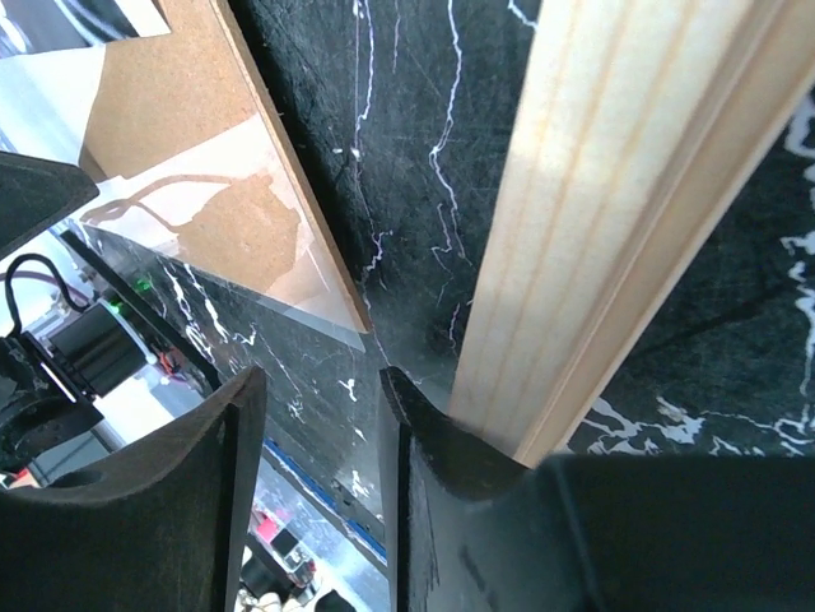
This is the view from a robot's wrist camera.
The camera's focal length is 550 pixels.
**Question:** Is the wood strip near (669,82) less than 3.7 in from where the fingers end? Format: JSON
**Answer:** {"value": false}

